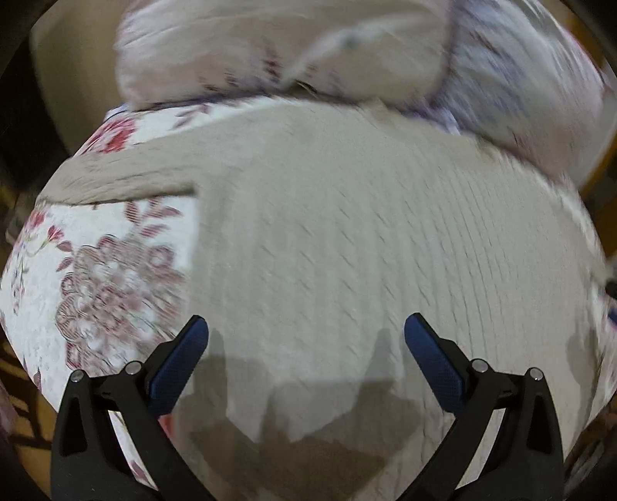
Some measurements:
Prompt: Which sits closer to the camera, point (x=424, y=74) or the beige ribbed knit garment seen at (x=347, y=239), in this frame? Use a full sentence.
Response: Comparing point (x=424, y=74) and the beige ribbed knit garment seen at (x=347, y=239), the smaller distance from the camera belongs to the beige ribbed knit garment seen at (x=347, y=239).

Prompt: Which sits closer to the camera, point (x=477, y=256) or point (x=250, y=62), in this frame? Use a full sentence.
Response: Comparing point (x=477, y=256) and point (x=250, y=62), the smaller distance from the camera belongs to point (x=477, y=256).

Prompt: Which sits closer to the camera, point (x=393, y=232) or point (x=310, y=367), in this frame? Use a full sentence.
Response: Comparing point (x=393, y=232) and point (x=310, y=367), the smaller distance from the camera belongs to point (x=310, y=367).

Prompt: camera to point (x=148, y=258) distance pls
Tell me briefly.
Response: Point (x=148, y=258) sits 6.0 inches from the camera.

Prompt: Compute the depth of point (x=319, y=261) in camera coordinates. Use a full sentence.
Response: From where the picture was taken, point (x=319, y=261) is about 5.9 inches away.

